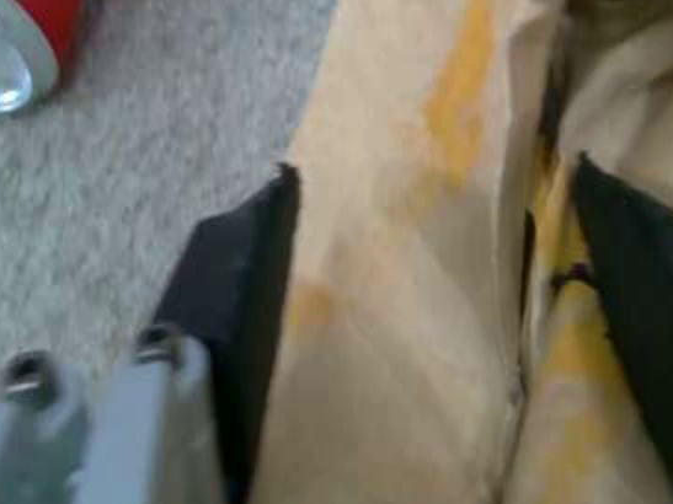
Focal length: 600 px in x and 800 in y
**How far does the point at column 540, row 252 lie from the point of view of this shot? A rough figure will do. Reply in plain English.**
Roughly 12 cm.

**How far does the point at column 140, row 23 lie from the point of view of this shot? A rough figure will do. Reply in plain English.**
Roughly 19 cm.

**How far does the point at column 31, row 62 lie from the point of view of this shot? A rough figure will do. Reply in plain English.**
Roughly 17 cm.

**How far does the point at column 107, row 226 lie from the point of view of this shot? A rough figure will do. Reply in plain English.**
Roughly 17 cm.

